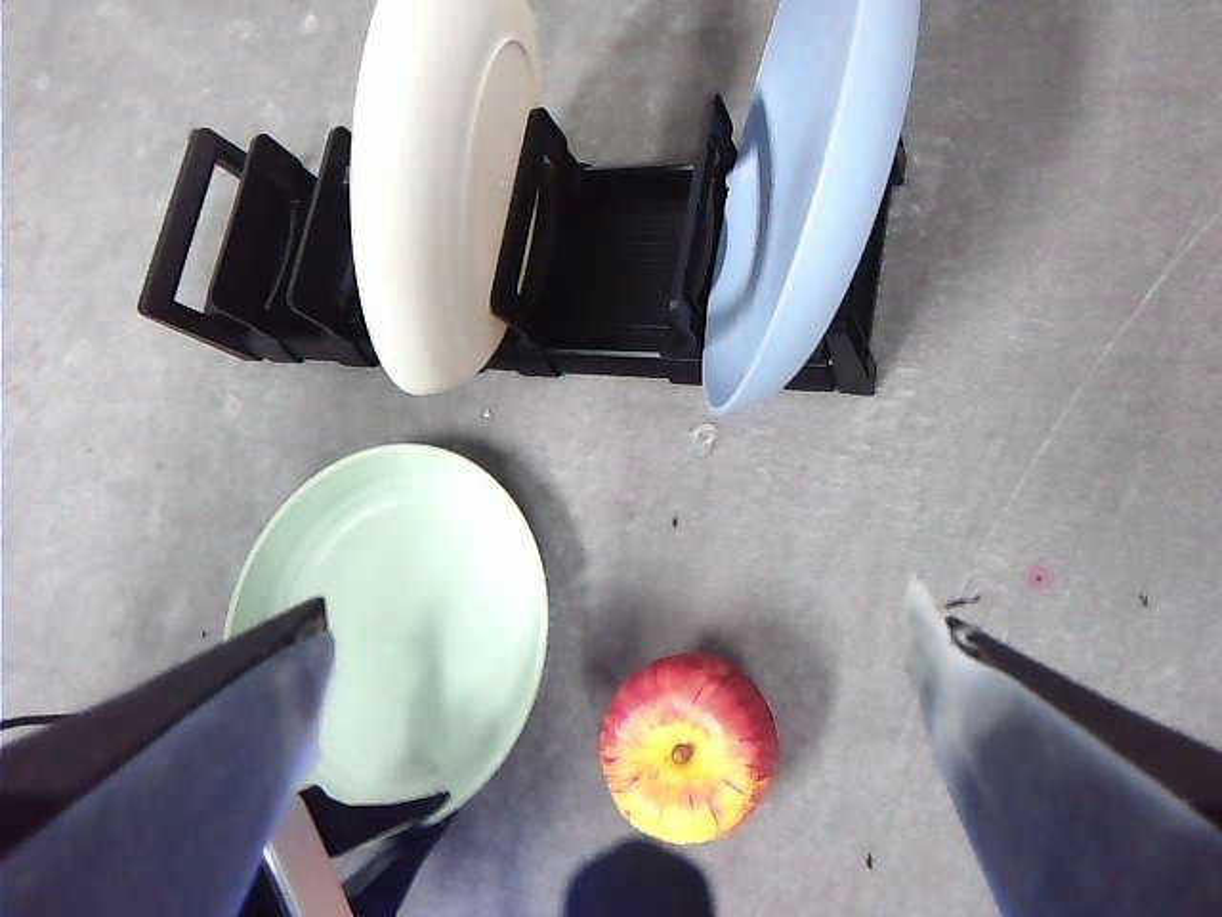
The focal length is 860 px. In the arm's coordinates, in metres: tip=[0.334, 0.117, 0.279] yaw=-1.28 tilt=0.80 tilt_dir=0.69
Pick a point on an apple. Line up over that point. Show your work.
Apple: pixel (690, 746)
Going straight down, the gripper lands at: (855, 718)
Error right in the picture ≈ -0.054 m
Error up in the picture ≈ -0.012 m
Picture right, in the arm's axes = (cos(yaw), sin(yaw)) = (cos(-1.28), sin(-1.28)) = (0.287, -0.958)
Picture up, in the arm's axes = (-sin(yaw), cos(yaw)) = (0.958, 0.287)
Move = error right · picture right + error up · picture up = -0.054 · (0.287, -0.958) + (-0.012) · (0.958, 0.287) = (-0.027, 0.048) m
Target = tip + move = (0.334, 0.117) + (-0.027, 0.048) = (0.307, 0.165) m
Length of the move = √((-0.027)² + 0.048²) = 0.055 m
Lined up to begin with (within 0.02 m)? 0.055 ≥ 0.02, so no
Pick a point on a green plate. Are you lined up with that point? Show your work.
Green plate: pixel (417, 549)
Going straight down, the gripper lands at: (855, 718)
Error right in the picture ≈ -0.225 m
Error up in the picture ≈ 0.091 m
Picture right, in the arm's axes = (cos(yaw), sin(yaw)) = (cos(-1.28), sin(-1.28)) = (0.287, -0.958)
Picture up, in the arm's axes = (-sin(yaw), cos(yaw)) = (0.958, 0.287)
Move = error right · picture right + error up · picture up = -0.225 · (0.287, -0.958) + 0.091 · (0.958, 0.287) = (0.023, 0.242) m
Target = tip + move = (0.334, 0.117) + (0.023, 0.242) = (0.357, 0.359) m
Length of the move = √(0.023² + 0.242²) = 0.243 m
Lined up (within 0.02 m)? 0.243 ≥ 0.02, so no
